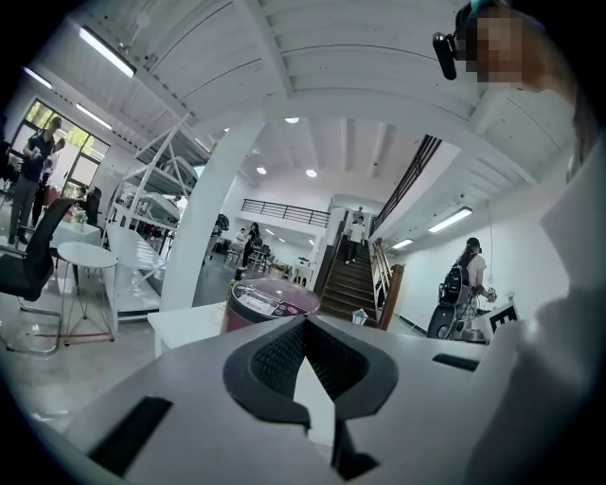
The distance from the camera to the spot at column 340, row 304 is 9.2 feet.
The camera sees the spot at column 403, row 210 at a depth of 8.7 feet.
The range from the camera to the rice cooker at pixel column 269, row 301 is 1.1 feet.
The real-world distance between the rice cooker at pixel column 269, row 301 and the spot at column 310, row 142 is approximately 23.0 feet.
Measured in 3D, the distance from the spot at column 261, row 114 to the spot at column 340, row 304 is 11.3 feet.
